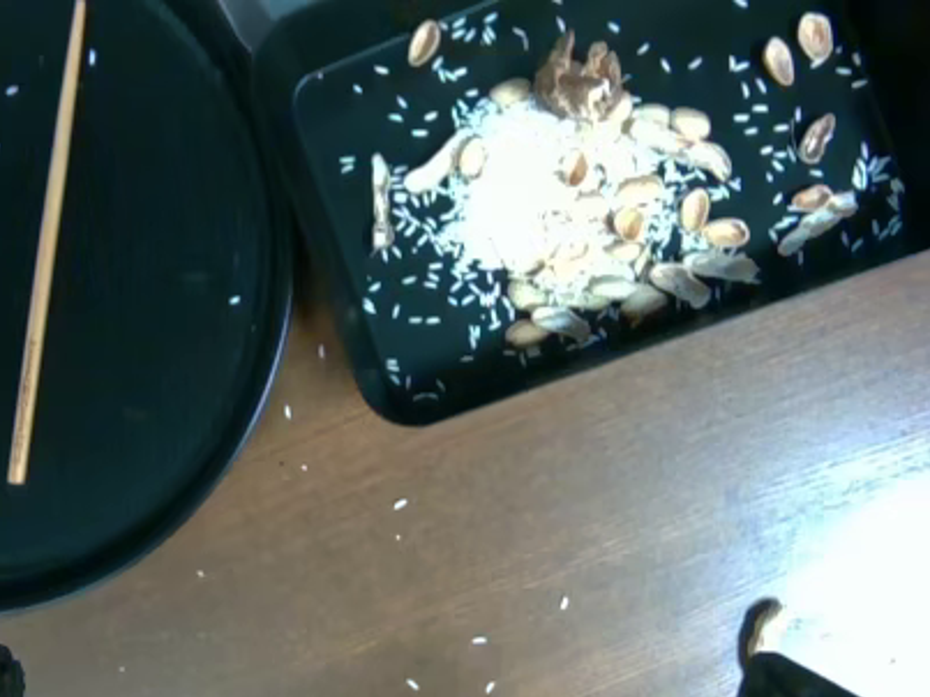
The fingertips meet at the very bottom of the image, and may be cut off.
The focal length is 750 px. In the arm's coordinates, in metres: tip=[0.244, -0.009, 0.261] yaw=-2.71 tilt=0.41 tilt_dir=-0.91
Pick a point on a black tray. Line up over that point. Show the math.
Black tray: pixel (891, 81)
Going straight down, the gripper lands at: (432, 470)
Error right in the image ≈ 0.199 m
Error up in the image ≈ 0.175 m
Image right, in the arm's axes = (cos(yaw), sin(yaw)) = (cos(-2.71), sin(-2.71)) = (-0.908, -0.418)
Image up, in the arm's axes = (-sin(yaw), cos(yaw)) = (0.418, -0.908)
Move = error right · image right + error up · image up = 0.199 · (-0.908, -0.418) + 0.175 · (0.418, -0.908) = (-0.108, -0.242) m
Goal = tip + move = (0.244, -0.009) + (-0.108, -0.242) = (0.136, -0.251) m
Distance to move = √((-0.108)² + (-0.242)²) = 0.265 m
Lined up before the move (within 0.02 m)? 0.265 ≥ 0.02, so no
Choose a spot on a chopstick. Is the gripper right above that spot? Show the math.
Chopstick: pixel (65, 105)
Going straight down, the gripper lands at: (432, 470)
Error right in the image ≈ -0.184 m
Error up in the image ≈ 0.182 m
Image right, in the arm's axes = (cos(yaw), sin(yaw)) = (cos(-2.71), sin(-2.71)) = (-0.908, -0.418)
Image up, in the arm's axes = (-sin(yaw), cos(yaw)) = (0.418, -0.908)
Move = error right · image right + error up · image up = -0.184 · (-0.908, -0.418) + 0.182 · (0.418, -0.908) = (0.243, -0.088) m
Goal = tip + move = (0.244, -0.009) + (0.243, -0.088) = (0.487, -0.097) m
Distance to move = √(0.243² + (-0.088)²) = 0.258 m
Lined up (within 0.02 m)? 0.258 ≥ 0.02, so no
